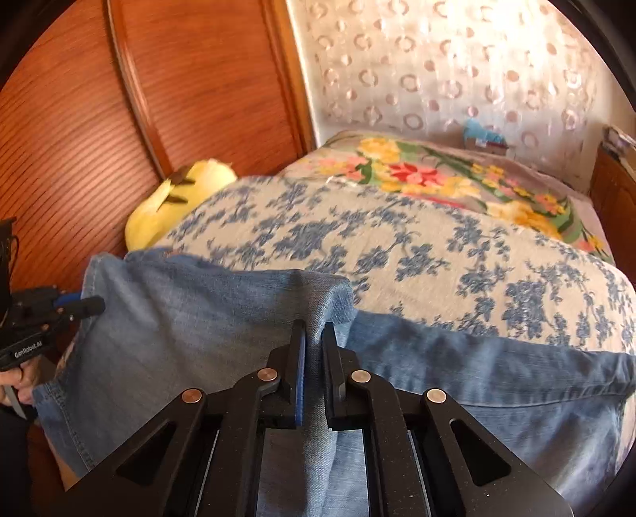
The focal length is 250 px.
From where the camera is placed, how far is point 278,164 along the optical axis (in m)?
1.077

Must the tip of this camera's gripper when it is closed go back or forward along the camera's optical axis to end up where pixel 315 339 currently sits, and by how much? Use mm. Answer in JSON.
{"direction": "back", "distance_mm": 24}

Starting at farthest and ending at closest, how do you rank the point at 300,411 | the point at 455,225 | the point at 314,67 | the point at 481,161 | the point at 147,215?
the point at 314,67
the point at 481,161
the point at 147,215
the point at 455,225
the point at 300,411

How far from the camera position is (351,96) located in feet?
5.289

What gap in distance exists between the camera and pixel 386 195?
0.282 m

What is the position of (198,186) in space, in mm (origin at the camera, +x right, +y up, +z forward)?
(-299, 207, 585)

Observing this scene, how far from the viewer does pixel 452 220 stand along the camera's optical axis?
23.2cm

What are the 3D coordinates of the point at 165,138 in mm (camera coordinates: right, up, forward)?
(-461, 397, 600)

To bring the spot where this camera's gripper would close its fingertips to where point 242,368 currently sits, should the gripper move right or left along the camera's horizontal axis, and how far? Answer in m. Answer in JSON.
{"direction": "left", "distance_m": 0.038}

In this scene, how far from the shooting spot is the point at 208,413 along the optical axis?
2.41 inches

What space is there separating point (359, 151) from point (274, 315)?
1054mm

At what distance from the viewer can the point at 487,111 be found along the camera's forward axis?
1118 mm

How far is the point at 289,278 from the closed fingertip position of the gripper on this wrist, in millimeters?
31

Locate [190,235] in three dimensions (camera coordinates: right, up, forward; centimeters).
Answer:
(-16.5, 3.9, 30.7)

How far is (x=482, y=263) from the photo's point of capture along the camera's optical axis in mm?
188

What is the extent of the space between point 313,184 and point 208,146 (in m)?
0.633

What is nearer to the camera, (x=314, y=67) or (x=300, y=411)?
(x=300, y=411)

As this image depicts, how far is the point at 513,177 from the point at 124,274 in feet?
4.108

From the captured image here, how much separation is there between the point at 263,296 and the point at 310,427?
73 millimetres

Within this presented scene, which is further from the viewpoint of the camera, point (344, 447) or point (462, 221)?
point (462, 221)

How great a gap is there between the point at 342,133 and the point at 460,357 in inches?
52.76

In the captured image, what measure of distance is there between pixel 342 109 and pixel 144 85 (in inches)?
65.86

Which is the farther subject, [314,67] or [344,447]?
[314,67]

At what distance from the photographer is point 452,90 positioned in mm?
1164

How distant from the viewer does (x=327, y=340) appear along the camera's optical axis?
3.93 inches

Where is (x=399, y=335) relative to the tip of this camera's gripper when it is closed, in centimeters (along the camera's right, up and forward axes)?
(5.7, -1.1, 2.1)

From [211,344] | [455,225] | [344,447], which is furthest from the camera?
[455,225]
